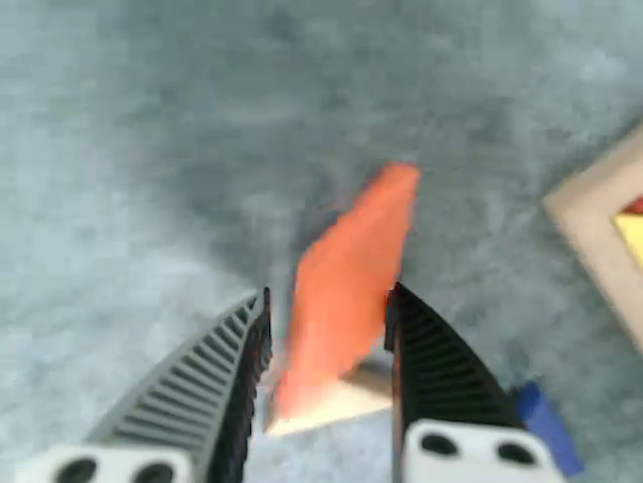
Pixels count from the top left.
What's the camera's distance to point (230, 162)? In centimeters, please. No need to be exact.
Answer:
Roughly 13 centimeters.
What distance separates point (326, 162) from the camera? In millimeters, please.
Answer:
Roughly 132 millimeters.
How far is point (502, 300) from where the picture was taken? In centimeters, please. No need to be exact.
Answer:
Roughly 15 centimeters.
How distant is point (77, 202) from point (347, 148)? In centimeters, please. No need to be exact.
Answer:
Roughly 8 centimeters.
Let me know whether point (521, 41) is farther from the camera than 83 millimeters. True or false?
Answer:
True.
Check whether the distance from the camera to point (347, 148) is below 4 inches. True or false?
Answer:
False.
